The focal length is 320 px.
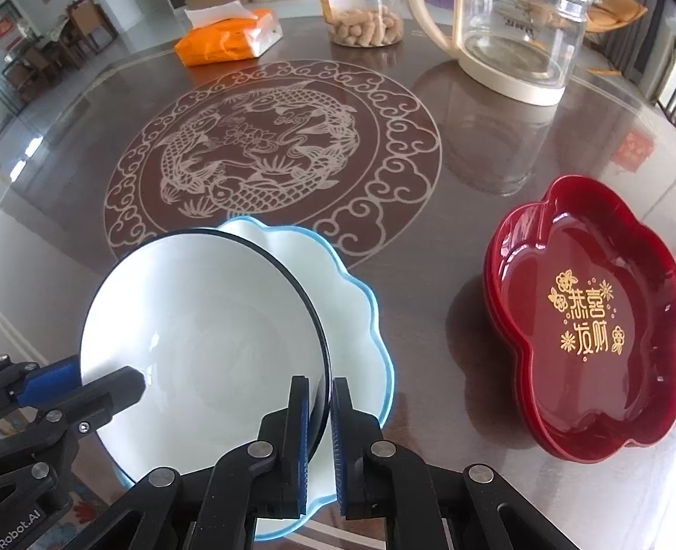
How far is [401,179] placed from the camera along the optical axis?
24.4cm

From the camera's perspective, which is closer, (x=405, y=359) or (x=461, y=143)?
(x=405, y=359)

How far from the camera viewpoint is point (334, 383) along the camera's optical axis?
0.349 feet

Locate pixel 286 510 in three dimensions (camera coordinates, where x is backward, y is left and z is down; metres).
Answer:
(-0.059, 0.011, 0.055)

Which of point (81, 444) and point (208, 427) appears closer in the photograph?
point (208, 427)

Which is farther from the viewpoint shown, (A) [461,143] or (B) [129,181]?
(B) [129,181]

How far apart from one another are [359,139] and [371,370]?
207 mm

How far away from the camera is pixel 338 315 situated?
6.30 inches

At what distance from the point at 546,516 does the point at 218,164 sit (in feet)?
1.288

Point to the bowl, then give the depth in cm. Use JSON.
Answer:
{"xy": [203, 345], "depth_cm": 13.4}

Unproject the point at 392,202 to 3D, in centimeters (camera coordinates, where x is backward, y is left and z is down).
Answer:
(-23.5, -4.2, -5.5)

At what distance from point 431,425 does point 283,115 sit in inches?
11.91

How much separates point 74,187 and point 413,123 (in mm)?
433

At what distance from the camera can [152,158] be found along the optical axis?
301 millimetres

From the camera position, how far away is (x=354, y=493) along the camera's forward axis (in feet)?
0.205

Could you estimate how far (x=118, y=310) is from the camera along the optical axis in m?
0.120

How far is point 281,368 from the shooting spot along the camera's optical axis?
0.128 m

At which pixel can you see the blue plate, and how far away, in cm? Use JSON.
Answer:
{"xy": [353, 319], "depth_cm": 15.5}

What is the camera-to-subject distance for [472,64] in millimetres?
286
